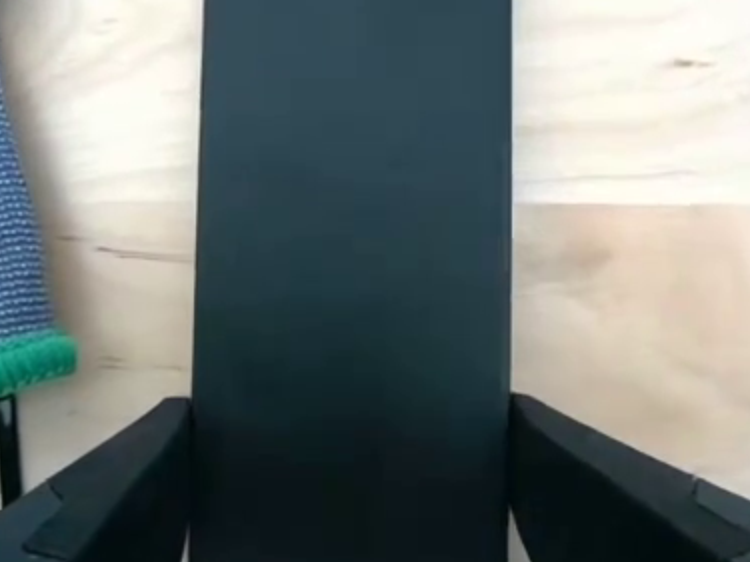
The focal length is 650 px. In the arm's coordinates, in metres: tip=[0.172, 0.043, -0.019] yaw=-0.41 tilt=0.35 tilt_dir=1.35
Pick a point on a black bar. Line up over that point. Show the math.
Black bar: pixel (351, 383)
Spot straight below the gripper: (354, 430)
Error right in the image ≈ -0.001 m
Error up in the image ≈ 0.009 m
Image right, in the arm's axes = (cos(yaw), sin(yaw)) = (cos(-0.41), sin(-0.41)) = (0.917, -0.399)
Image up, in the arm's axes = (-sin(yaw), cos(yaw)) = (0.399, 0.917)
Move = error right × image right + error up × image up = -0.001 × (0.917, -0.399) + 0.009 × (0.399, 0.917) = (0.003, 0.009) m
Goal = tip + move = (0.172, 0.043) + (0.003, 0.009) = (0.175, 0.052) m
Length of the move = √(0.003² + 0.009²) = 0.009 m
Lined up to begin with (within 0.02 m)? 0.009 < 0.02, so yes
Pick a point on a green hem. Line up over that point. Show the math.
Green hem: pixel (13, 363)
Spot straight below the gripper: (354, 430)
Error right in the image ≈ -0.051 m
Error up in the image ≈ 0.013 m
Image right, in the arm's axes = (cos(yaw), sin(yaw)) = (cos(-0.41), sin(-0.41)) = (0.917, -0.399)
Image up, in the arm's axes = (-sin(yaw), cos(yaw)) = (0.399, 0.917)
Move = error right × image right + error up × image up = -0.051 × (0.917, -0.399) + 0.013 × (0.399, 0.917) = (-0.042, 0.032) m
Goal = tip + move = (0.172, 0.043) + (-0.042, 0.032) = (0.130, 0.075) m
Length of the move = √((-0.042)² + 0.032²) = 0.053 m
Lined up to begin with (within 0.02 m)? 0.053 ≥ 0.02, so no
